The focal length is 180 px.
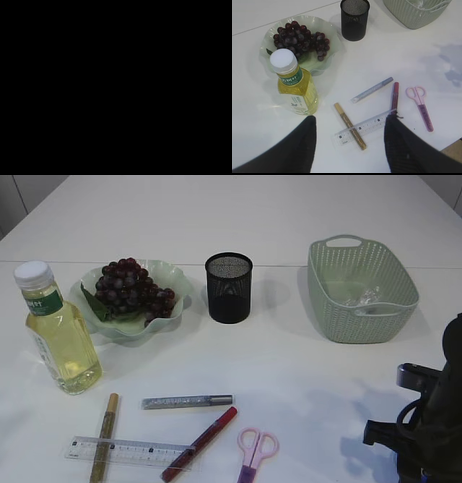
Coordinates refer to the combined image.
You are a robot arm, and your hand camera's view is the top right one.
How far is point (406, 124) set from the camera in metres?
0.44

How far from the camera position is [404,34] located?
0.58m

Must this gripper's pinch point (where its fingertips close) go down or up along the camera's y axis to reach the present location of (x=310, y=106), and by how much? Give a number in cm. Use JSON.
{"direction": "down", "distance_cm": 2.8}

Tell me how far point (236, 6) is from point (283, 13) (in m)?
0.18

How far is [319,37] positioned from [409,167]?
46.8 centimetres

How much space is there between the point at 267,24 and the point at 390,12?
1.396 feet

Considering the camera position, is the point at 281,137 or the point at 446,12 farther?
the point at 446,12

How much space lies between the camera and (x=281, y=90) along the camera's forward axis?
13.31 inches

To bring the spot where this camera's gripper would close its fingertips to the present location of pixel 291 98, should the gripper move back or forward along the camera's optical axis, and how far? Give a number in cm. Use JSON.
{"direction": "forward", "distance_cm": 23.1}

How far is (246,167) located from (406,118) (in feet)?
1.41

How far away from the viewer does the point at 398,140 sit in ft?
0.30

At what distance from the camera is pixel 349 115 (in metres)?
0.45

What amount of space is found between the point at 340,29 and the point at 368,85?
222 millimetres

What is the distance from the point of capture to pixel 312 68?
513mm

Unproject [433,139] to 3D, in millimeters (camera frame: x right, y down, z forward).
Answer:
(204, 141, 421)

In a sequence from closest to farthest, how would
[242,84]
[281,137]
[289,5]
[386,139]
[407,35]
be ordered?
[386,139] < [281,137] < [242,84] < [407,35] < [289,5]

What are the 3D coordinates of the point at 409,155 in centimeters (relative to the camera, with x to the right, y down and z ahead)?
(2.7, 3.2, 7.7)

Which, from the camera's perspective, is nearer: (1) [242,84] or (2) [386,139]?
(2) [386,139]

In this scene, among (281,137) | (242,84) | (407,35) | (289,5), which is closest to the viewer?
(281,137)

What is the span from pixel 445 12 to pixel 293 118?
0.61 meters

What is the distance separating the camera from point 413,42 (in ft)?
1.85

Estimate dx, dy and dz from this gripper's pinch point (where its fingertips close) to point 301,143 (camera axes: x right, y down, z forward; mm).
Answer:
(-25, -1, -33)

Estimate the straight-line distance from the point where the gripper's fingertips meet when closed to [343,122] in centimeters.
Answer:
32.8

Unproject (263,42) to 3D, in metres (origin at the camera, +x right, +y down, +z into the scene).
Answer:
(-0.228, -0.102, 0.487)

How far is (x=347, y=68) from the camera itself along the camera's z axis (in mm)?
516

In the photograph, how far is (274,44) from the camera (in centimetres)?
49.8
